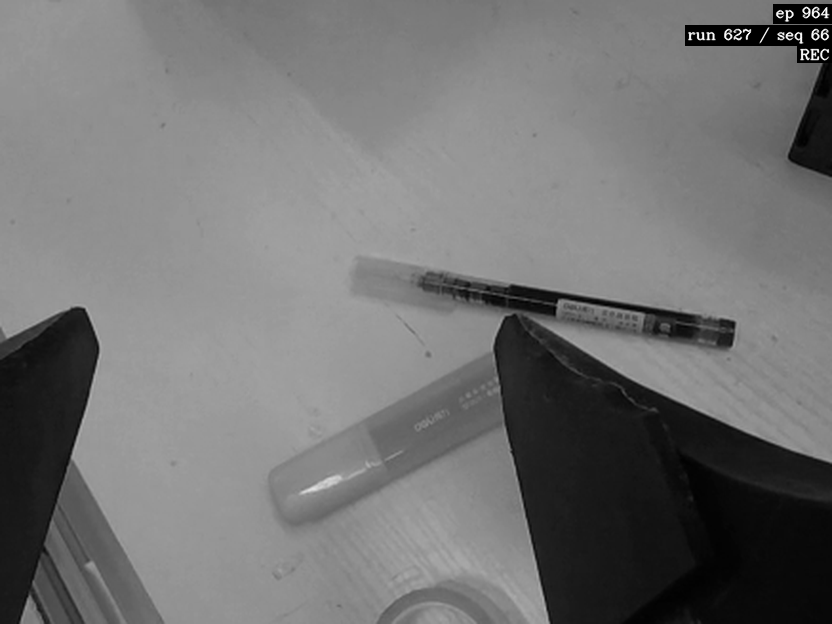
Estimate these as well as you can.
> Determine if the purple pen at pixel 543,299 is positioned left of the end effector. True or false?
false
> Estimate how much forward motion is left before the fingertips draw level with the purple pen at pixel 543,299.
3 in
